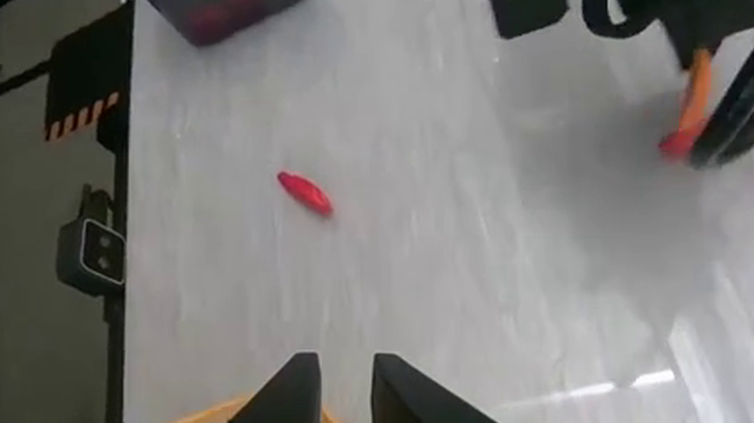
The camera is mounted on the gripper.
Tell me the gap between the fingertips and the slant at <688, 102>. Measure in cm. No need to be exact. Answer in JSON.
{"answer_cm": 30}

